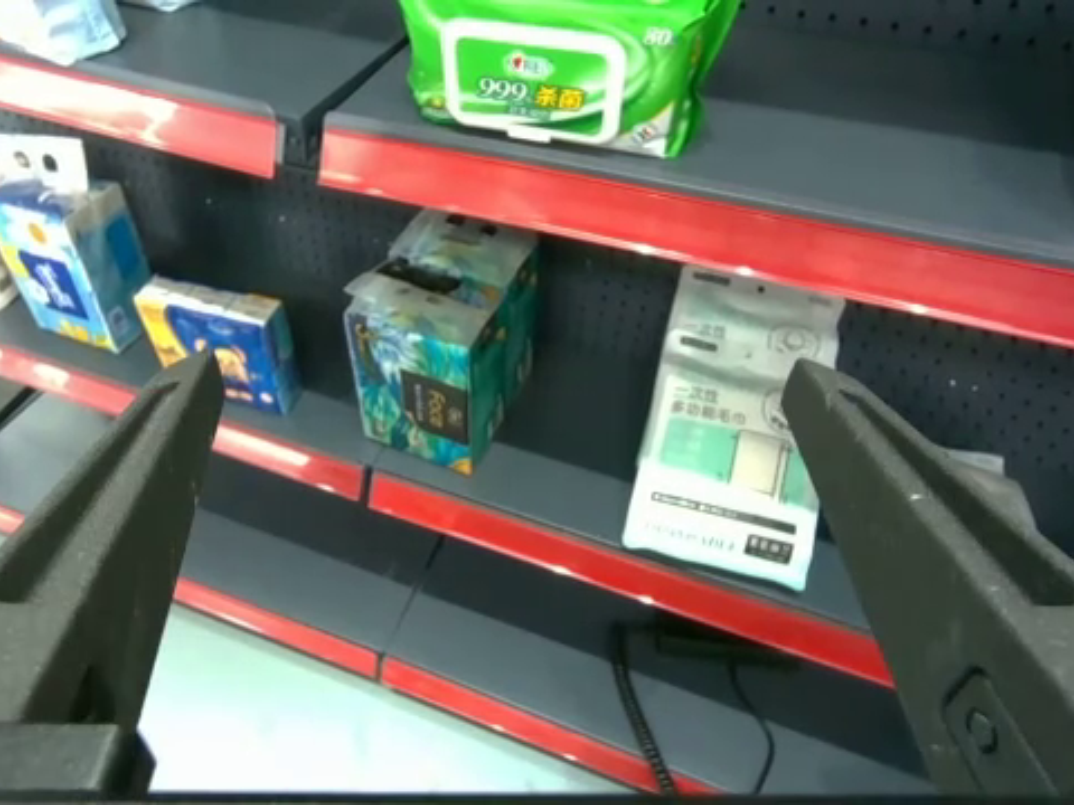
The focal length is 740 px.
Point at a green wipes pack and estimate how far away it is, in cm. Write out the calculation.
Position in the image: (576, 70)
Edge pixels: (410, 79), (701, 79)
Size in pixels = 701 - 410 = 291 px
True size ~ 18.0 cm
Depth = focal length * true size / size in pixels = 740 * 18.0 / 291 = 45.8 cm
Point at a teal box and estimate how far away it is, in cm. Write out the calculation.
Position in the image: (63, 233)
Edge pixels: (41, 184), (123, 348)
Size in pixels = sqrt((123 - 41)**2 + (348 - 184)**2) = 183 px
True size ~ 19.3 cm
Depth = focal length * true size / size in pixels = 740 * 19.3 / 183 = 78.0 cm
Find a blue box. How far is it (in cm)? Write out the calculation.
Position in the image: (198, 320)
Edge pixels: (147, 332), (292, 359)
Size in pixels = sqrt((292 - 147)**2 + (359 - 332)**2) = 147 px
True size ~ 15.2 cm
Depth = focal length * true size / size in pixels = 740 * 15.2 / 147 = 76.5 cm
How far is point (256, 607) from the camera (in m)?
0.998
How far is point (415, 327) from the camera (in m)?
0.648
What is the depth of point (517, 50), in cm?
43.2
